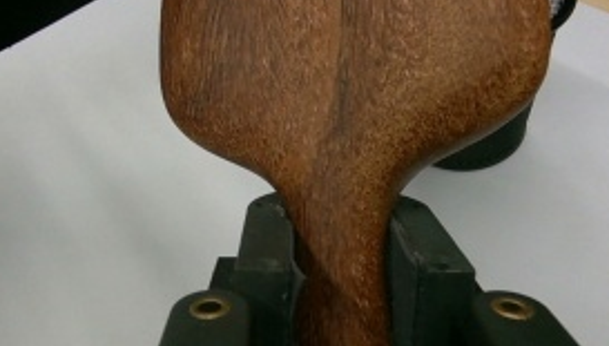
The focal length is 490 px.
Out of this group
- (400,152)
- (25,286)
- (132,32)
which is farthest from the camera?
(132,32)

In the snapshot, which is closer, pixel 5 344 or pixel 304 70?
pixel 304 70

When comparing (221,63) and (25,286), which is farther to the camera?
(25,286)

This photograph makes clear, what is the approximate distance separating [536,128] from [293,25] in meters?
0.282

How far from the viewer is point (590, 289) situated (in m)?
0.246

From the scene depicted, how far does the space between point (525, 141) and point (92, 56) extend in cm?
36.3

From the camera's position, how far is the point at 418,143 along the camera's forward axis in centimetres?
7.2

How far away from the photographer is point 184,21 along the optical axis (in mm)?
84

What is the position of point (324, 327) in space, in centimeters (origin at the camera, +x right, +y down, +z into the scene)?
(0.3, 2.3, 7.2)

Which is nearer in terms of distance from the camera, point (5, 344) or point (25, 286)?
point (5, 344)

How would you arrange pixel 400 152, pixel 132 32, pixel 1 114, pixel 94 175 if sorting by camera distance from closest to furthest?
1. pixel 400 152
2. pixel 94 175
3. pixel 1 114
4. pixel 132 32

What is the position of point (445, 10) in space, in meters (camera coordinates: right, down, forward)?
(0.021, -0.024, 0.074)

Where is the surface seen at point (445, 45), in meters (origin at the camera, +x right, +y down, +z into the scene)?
(0.021, -0.019, 0.073)

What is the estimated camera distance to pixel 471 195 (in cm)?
29.1

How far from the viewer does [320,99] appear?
0.243 ft

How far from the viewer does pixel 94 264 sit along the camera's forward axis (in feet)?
0.981

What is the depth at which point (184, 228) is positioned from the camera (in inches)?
12.07

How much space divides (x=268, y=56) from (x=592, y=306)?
237 mm

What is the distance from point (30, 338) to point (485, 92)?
0.968ft

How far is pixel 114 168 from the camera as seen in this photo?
0.348 m

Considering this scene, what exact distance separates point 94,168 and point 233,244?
0.132 m

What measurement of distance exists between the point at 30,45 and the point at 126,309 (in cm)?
31.6

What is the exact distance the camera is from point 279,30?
7.7cm
